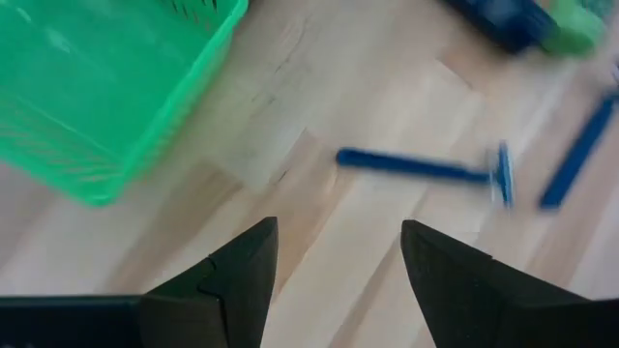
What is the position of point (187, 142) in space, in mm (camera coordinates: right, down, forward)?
(-74, -20, 184)

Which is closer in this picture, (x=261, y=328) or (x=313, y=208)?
(x=261, y=328)

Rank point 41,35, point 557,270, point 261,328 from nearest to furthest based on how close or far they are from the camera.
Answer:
1. point 261,328
2. point 41,35
3. point 557,270

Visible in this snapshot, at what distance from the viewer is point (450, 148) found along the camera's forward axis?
209 millimetres

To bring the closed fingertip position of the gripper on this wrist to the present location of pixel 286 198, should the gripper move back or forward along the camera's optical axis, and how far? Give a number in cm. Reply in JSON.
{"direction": "forward", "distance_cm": 8.2}

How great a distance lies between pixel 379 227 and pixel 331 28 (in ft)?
0.43

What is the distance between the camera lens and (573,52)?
0.686 feet

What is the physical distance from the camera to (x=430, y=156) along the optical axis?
0.21 meters

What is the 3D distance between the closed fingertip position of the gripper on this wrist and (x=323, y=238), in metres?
0.09

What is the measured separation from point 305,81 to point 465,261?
0.15 m

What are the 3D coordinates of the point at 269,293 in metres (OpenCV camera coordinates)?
(-0.013, 0.035, 0.093)

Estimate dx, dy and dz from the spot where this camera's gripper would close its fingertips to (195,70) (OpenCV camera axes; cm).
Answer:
(-6.0, -6.5, 2.4)

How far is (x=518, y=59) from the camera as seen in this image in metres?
0.22

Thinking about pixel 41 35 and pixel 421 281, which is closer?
pixel 421 281

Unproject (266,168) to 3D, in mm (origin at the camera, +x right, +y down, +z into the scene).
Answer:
(-28, -5, 190)

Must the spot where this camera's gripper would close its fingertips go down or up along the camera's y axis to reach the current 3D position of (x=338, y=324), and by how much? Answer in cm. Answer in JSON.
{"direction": "down", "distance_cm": 7.2}

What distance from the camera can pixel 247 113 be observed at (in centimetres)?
19.0

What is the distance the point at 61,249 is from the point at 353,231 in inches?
6.59

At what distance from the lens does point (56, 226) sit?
17.2 cm

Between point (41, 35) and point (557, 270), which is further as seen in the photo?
point (557, 270)

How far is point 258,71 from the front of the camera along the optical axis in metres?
0.19

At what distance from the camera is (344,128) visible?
199 mm

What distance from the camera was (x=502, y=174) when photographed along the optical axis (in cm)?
21.3

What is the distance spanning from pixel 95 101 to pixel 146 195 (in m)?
0.06

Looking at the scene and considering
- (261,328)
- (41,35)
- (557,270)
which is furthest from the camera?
(557,270)

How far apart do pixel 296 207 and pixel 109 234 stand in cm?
10.7
